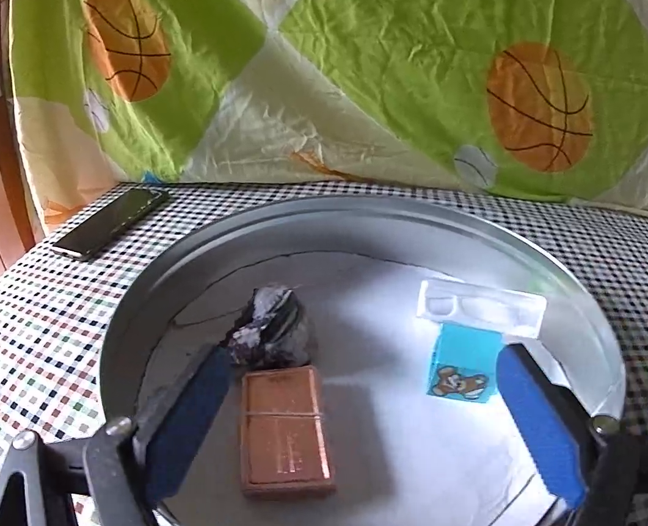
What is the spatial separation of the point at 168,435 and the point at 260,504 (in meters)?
0.10

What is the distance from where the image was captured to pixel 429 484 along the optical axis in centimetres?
15.5

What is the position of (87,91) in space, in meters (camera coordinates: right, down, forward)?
(-0.333, -0.227, 0.399)

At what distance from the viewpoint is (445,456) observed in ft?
0.55

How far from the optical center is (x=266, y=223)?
0.927ft

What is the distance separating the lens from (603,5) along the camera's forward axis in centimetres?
26.0

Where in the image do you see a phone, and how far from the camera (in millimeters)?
[113,221], 384 millimeters

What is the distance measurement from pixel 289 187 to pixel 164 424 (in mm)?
417

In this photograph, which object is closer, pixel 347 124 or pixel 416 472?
pixel 416 472

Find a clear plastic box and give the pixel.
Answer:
[482,309]

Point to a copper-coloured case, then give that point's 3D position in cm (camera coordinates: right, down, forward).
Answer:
[287,440], at (-1.9, 8.4, 16.2)

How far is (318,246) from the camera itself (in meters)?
0.31

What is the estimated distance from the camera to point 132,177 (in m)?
0.48

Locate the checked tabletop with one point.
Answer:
[36,337]

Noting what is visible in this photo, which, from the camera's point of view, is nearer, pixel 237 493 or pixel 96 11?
pixel 237 493

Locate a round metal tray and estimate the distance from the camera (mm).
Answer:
[348,221], 297 mm

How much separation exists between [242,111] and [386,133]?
0.18 metres

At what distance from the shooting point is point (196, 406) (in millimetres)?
90

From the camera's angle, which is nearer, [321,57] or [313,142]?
[321,57]

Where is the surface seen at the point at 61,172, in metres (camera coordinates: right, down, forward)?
(-0.419, -0.134, 0.473)

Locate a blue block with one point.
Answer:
(464, 367)

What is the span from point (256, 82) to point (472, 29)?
0.25 metres

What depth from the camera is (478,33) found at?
0.32m
